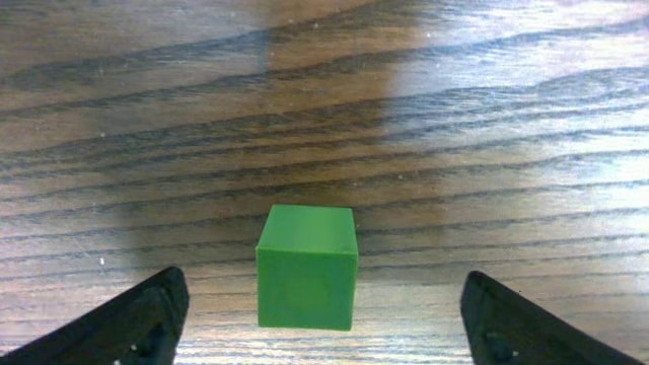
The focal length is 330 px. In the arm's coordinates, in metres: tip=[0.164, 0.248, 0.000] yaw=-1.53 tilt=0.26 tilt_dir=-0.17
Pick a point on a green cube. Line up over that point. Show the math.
Green cube: at (307, 266)
Spot straight below the gripper: (326, 284)
Offset right in the image ≈ -0.004 m
Offset up in the image ≈ 0.013 m
Image right, in the arm's axes = (cos(yaw), sin(yaw)) = (cos(-1.53), sin(-1.53)) = (0.041, -0.999)
Image up, in the arm's axes = (-sin(yaw), cos(yaw)) = (0.999, 0.041)
Move = offset right × image right + offset up × image up = -0.004 × (0.041, -0.999) + 0.013 × (0.999, 0.041) = (0.013, 0.005) m
Goal = tip + move = (0.164, 0.248) + (0.013, 0.005) = (0.177, 0.253) m
Distance to move = √(0.013² + 0.005²) = 0.014 m
Lined up before moving (within 0.02 m)? 0.014 < 0.02, so yes
